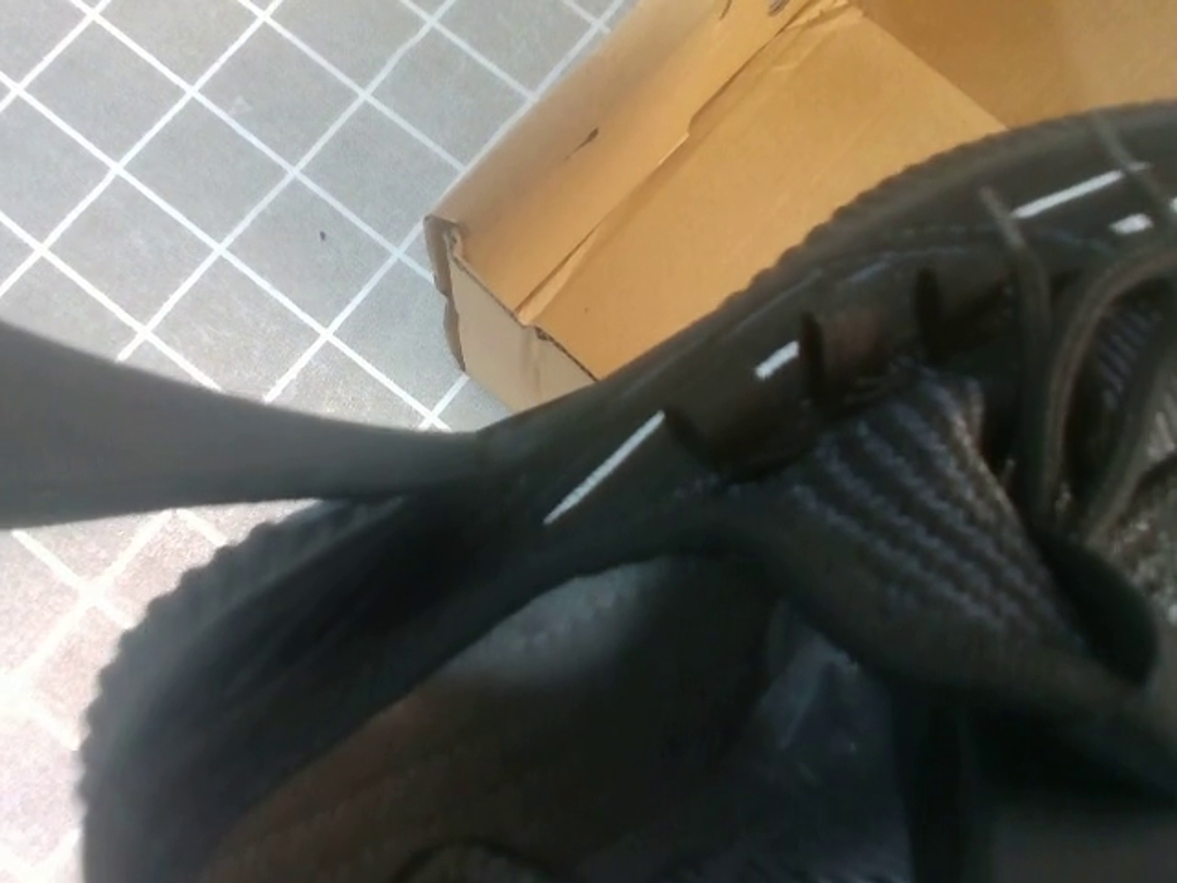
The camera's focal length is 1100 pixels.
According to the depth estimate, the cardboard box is 0.393m from the camera.
